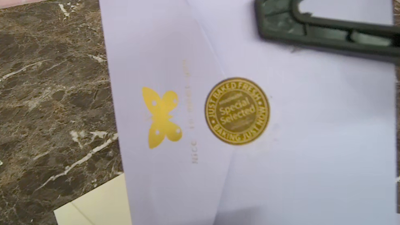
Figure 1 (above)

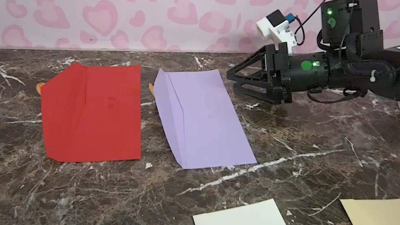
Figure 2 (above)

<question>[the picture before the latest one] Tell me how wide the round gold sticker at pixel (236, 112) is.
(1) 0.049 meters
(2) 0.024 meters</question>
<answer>2</answer>
